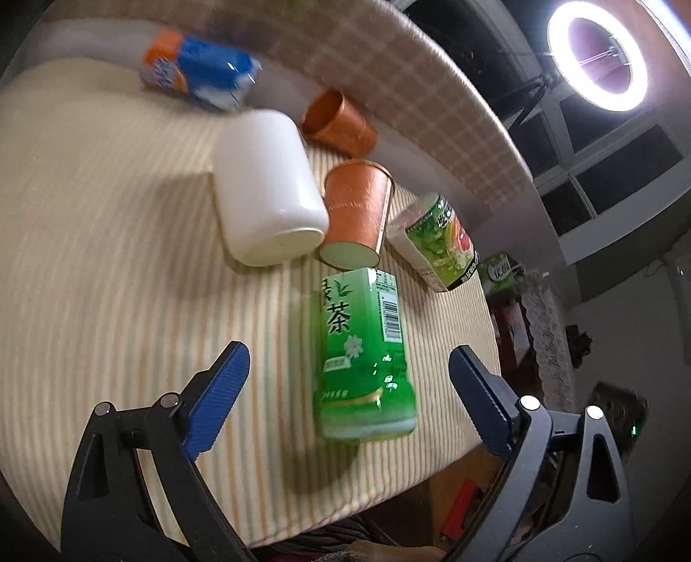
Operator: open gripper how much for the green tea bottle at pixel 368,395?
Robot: 54 mm
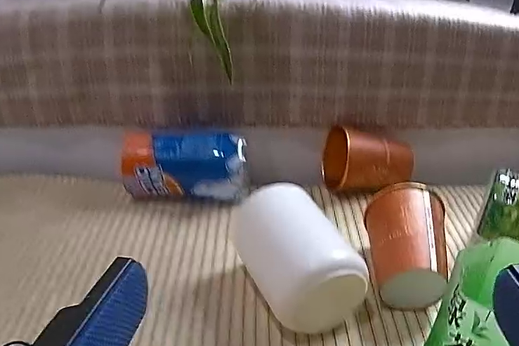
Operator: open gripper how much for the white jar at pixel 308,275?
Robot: 68 mm
